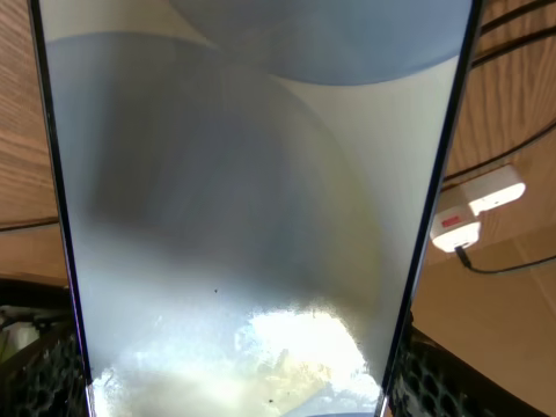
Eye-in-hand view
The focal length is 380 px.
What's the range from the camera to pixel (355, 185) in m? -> Roughly 0.074 meters from the viewpoint.
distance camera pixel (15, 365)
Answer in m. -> The depth is 0.065 meters.
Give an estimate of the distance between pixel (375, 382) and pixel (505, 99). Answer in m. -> ~0.289 meters
